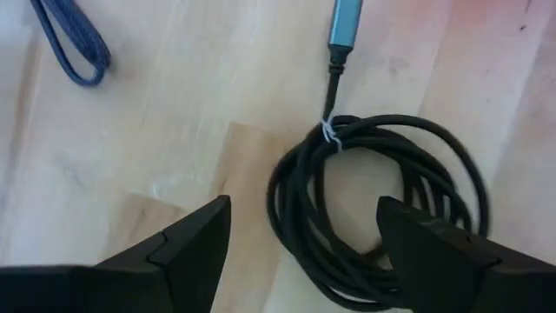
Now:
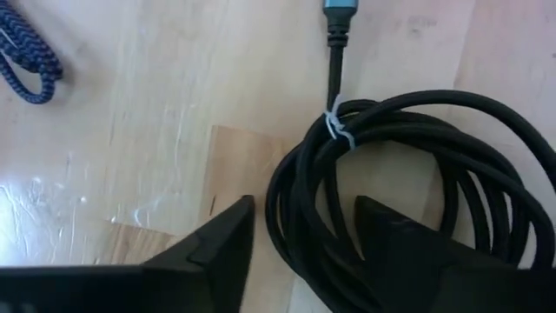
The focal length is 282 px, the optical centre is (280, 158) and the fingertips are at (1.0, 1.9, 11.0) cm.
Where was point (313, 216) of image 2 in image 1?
[305, 199]
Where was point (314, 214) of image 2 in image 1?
[305, 197]
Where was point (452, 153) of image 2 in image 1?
[411, 163]
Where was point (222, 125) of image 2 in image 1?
[237, 122]
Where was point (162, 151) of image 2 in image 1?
[184, 138]
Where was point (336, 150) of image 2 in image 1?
[327, 152]
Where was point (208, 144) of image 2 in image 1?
[225, 136]
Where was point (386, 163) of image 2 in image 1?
[363, 166]
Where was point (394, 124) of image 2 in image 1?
[371, 137]
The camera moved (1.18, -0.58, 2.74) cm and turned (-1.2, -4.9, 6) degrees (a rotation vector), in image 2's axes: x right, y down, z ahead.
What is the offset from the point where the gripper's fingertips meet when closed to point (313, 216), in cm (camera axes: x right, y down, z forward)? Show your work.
Same point in image 1: (305, 199)
Lens distortion: small
Corrected for the turn = (305, 199) rotated by (1.2, 4.9, -6) degrees = (333, 189)
Shift in y = 189 - 216 = -27 px
Pixels from centre = 189 - 158 = 31 px
Depth = (focal length * move down - pixels from centre * move ahead) / shift = (282 * (-0.58) - 31 * 2.74) / (-27) = (-163.56 - 84.94) / (-27) = -248.5 / (-27) = 9.2 cm
Right of the camera = (x - centre x) * depth / focal length = (313 - 280) * 9.2 / 282 = 1.1 cm
Down from the camera = (y - centre y) * depth / focal length = (216 - 158) * 9.2 / 282 = 1.9 cm
From the fingertips = (right, down, depth) - fingertips = (1.1, 1.9, 9.2) - (1.0, 1.9, 11.0) = (0.1, 0.0, -1.8) cm
Would closing now pinch that exact spot? yes
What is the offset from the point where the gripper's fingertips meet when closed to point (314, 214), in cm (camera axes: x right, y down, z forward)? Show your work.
Same point in image 1: (305, 197)
Lens distortion: small
Corrected for the turn = (305, 197) rotated by (1.2, 4.9, -6) degrees = (333, 187)
Shift in y = 187 - 214 = -27 px
Pixels from centre = 187 - 158 = 29 px
Depth = (focal length * move down - pixels from centre * move ahead) / shift = (282 * (-0.58) - 29 * 2.74) / (-27) = (-163.56 - 79.46) / (-27) = -243.02 / (-27) = 9.0 cm
Right of the camera = (x - centre x) * depth / focal length = (314 - 280) * 9.0 / 282 = 1.1 cm
Down from the camera = (y - centre y) * depth / focal length = (214 - 158) * 9.0 / 282 = 1.8 cm
From the fingertips = (right, down, depth) - fingertips = (1.1, 1.8, 9.0) - (1.0, 1.9, 11.0) = (0.1, -0.1, -2.0) cm
Would closing now pinch that exact spot? yes
